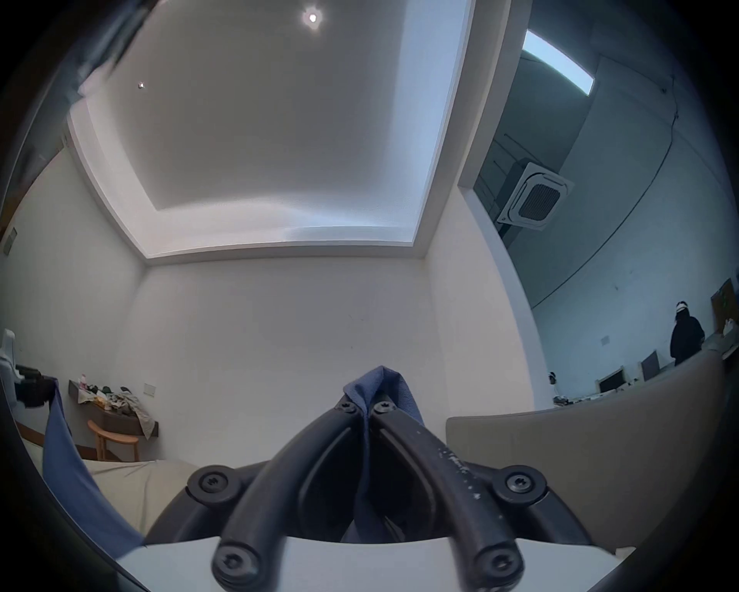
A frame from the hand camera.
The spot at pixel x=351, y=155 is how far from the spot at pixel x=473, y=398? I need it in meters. 1.81 m
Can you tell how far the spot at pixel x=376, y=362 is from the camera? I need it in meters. 1.50 m
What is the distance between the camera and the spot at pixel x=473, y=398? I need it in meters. 1.06 m
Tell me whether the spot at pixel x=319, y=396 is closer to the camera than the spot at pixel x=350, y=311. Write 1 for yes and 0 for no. 1
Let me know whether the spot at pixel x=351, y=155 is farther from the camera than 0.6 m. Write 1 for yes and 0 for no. 1
